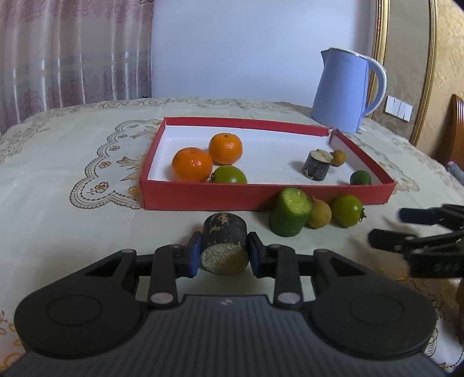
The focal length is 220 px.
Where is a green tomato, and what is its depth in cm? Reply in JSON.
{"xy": [226, 173], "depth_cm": 20.5}
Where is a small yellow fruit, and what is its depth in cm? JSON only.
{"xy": [319, 217], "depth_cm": 18.9}
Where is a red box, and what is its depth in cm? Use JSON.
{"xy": [266, 141], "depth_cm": 35.6}
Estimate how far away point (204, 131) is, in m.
0.343
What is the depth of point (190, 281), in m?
0.138
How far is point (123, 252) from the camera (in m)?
0.090
